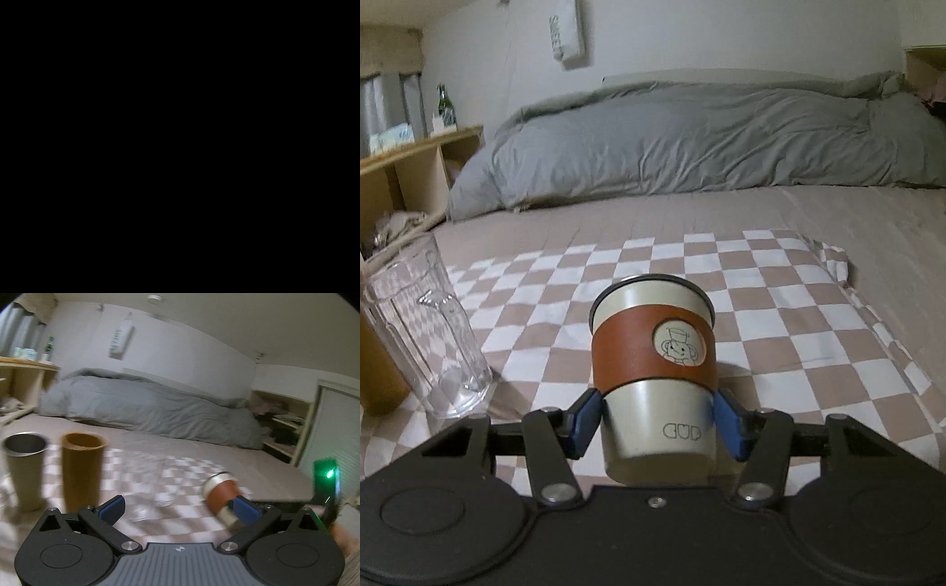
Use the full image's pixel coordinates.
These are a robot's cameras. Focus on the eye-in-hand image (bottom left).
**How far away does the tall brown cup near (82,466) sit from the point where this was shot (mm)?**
About 180 mm from the camera.

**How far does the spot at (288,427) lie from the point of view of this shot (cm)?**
About 155.2 cm.

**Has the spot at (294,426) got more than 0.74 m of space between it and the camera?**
Yes

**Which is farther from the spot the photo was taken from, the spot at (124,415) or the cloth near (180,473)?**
My answer is the spot at (124,415).

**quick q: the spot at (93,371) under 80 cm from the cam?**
No

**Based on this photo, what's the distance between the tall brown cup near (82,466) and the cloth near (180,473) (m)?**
roughly 0.314 m

